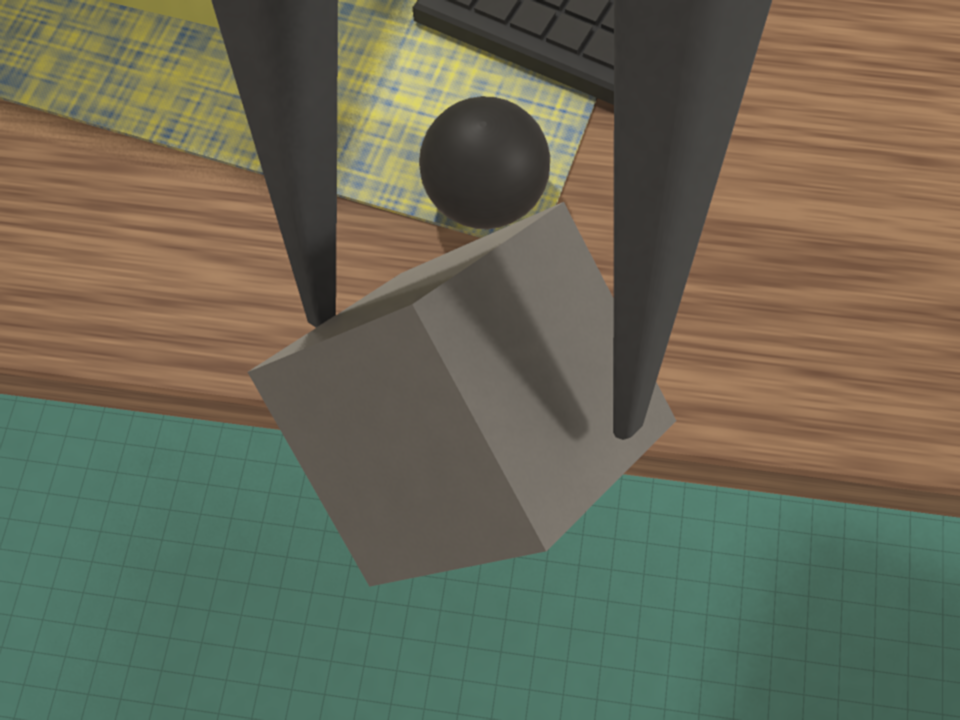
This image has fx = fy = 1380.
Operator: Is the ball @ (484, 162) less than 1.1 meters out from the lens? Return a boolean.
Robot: true
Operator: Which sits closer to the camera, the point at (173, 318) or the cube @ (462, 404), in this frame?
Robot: the cube @ (462, 404)
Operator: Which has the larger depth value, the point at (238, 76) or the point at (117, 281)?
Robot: the point at (117, 281)
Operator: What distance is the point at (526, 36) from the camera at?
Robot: 0.641 meters
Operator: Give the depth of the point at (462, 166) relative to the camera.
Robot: 0.567 meters
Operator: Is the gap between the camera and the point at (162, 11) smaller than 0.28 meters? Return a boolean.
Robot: false
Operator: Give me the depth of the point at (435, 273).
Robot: 0.267 meters
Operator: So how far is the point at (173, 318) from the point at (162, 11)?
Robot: 0.167 meters
